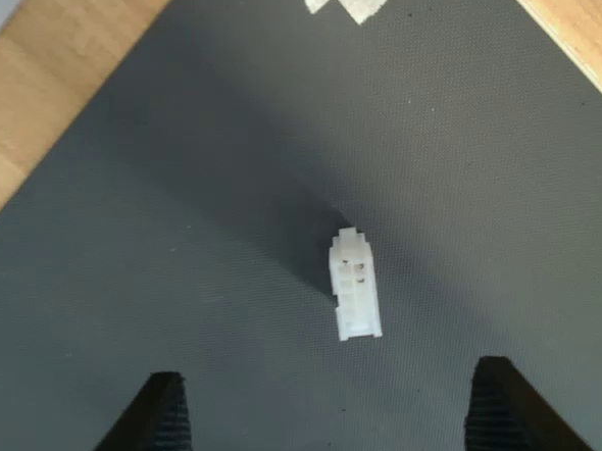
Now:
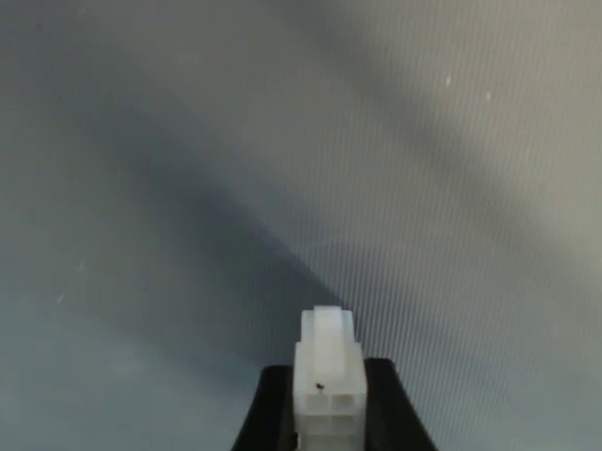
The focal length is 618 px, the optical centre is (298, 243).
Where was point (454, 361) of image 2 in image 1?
[419, 287]
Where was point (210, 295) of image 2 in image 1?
[265, 245]
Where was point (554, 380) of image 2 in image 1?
[484, 298]
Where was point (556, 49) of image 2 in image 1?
[462, 89]
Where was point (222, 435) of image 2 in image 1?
[271, 345]
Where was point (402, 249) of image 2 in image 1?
[382, 211]
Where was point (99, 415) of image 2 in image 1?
[191, 333]
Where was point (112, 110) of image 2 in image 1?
[211, 131]
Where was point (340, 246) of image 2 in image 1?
[344, 211]
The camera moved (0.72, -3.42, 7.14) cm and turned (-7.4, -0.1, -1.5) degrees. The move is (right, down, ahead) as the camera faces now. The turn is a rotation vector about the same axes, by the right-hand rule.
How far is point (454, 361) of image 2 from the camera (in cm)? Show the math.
In image 1: (419, 287)
Lens distortion: small
Without the rotation = (419, 287) rotated by (7.4, 0.1, 1.5) degrees = (420, 210)
Disparity in y = 210 - 361 = -151 px
Pixels from centre = 210 - 243 = -33 px
Depth = (focal length * move down - pixels from centre * move ahead) / disparity = (618 * (-3.42) - (-33) * 7.14) / (-151) = (-2113.56 - (-235.62)) / (-151) = -1877.94 / (-151) = 12.4 cm
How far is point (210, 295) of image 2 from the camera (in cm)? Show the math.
In image 1: (265, 245)
Lens distortion: small
Without the rotation = (265, 245) rotated by (7.4, 0.1, 1.5) degrees = (267, 164)
Disparity in y = 164 - 295 = -131 px
Pixels from centre = 164 - 243 = -79 px
Depth = (focal length * move down - pixels from centre * move ahead) / disparity = (618 * (-3.42) - (-79) * 7.14) / (-131) = (-2113.56 - (-564.06)) / (-131) = -1549.5 / (-131) = 11.8 cm
